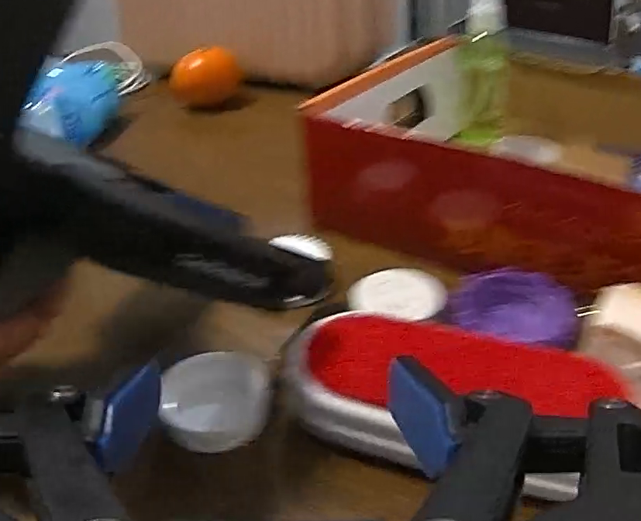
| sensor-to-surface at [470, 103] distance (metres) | 0.417 |
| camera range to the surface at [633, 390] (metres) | 0.194 |
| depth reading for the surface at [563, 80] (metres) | 0.414 |
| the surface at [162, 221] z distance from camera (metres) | 0.168 |
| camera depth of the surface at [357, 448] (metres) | 0.192 |
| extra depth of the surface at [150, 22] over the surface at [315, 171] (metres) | 0.268 |
